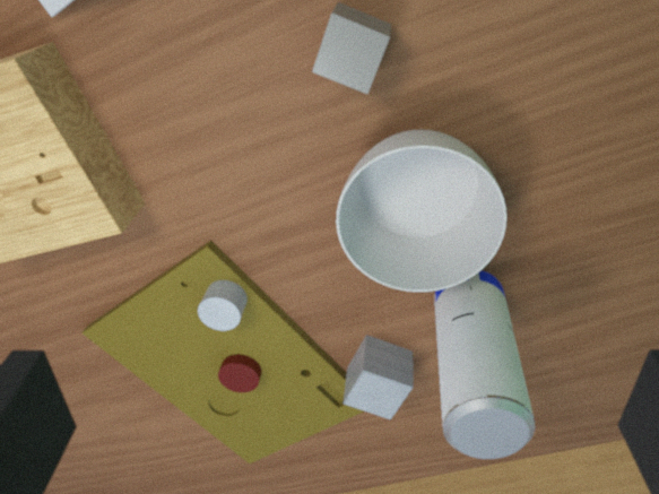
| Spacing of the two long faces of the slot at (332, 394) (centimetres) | 1.4 |
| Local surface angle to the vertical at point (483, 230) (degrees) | 12 |
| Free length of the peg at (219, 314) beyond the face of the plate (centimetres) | 2.2 |
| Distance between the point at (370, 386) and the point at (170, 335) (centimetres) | 17.4 |
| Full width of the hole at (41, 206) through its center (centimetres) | 1.3 |
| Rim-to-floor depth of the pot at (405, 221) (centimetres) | 5.1 |
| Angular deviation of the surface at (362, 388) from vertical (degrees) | 89 |
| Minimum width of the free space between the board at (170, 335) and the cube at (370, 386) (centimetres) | 0.5 |
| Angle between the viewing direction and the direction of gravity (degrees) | 34 |
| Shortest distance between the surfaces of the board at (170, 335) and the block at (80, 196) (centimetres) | 5.0 |
